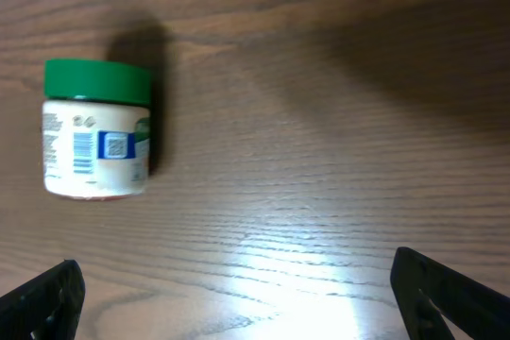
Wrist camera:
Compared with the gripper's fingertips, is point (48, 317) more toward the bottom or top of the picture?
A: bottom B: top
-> A
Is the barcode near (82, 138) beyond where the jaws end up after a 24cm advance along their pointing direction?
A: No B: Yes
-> A
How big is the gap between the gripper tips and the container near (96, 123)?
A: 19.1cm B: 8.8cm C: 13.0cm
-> C
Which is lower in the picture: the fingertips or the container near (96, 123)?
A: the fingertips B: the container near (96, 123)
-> A
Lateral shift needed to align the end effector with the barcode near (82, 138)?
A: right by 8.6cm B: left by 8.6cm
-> B
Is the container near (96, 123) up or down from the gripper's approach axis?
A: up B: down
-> A
